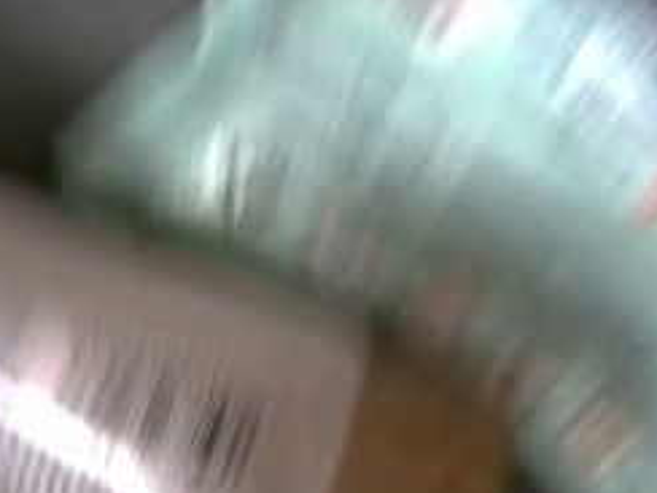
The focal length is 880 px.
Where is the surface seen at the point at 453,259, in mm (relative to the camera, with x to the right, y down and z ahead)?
(23, 3, 161)

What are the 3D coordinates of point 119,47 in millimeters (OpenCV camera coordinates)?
(-37, -36, 172)

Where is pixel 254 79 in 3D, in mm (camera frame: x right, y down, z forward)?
(-12, -29, 160)

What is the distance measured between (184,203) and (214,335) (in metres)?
0.034

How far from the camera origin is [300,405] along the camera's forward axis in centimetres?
13.6

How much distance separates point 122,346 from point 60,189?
0.149 ft

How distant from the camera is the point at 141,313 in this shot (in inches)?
5.57

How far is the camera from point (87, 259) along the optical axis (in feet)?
0.483

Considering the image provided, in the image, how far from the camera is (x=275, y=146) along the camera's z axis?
0.529 ft

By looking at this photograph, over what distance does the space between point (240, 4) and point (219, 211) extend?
0.036 metres

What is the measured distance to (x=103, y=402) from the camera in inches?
5.44

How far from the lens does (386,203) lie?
161mm

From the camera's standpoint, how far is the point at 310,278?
6.44 inches

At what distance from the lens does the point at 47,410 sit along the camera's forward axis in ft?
0.456

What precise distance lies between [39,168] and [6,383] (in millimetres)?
49

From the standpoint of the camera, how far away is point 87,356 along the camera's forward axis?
0.457ft
